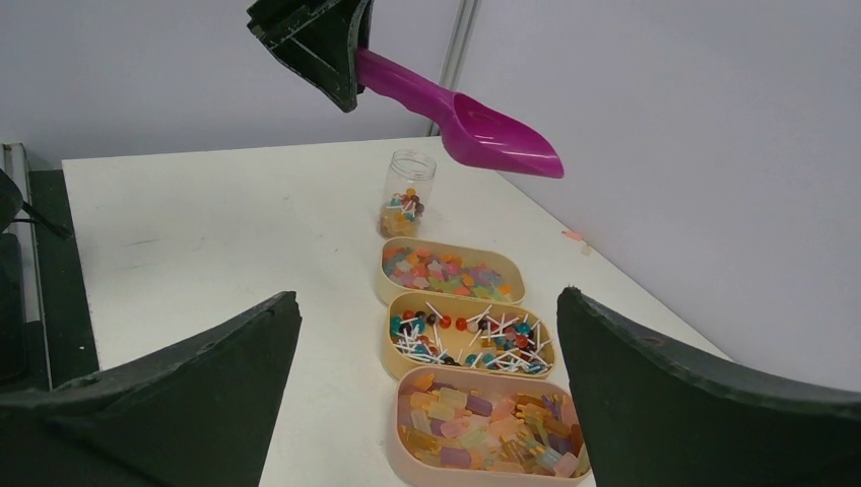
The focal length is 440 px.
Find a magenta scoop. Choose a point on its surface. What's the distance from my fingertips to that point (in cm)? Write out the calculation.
Where the fingertips would meet: at (427, 299), depth ≈ 14.9 cm
Magenta scoop: at (488, 141), depth ≈ 35.6 cm
Forward = object depth − fingertip depth = 35.6 − 14.9 = 20.7 cm
Right of the fingertips ≈ 4.8 cm
Down from the fingertips ≈ -10.4 cm
Distance = √(forward² + right² + down²) = √(20.7² + 4.8² + (-10.4)²) = 23.7 cm
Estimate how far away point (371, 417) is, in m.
0.41
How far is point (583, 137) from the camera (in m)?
0.74
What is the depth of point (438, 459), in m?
0.37
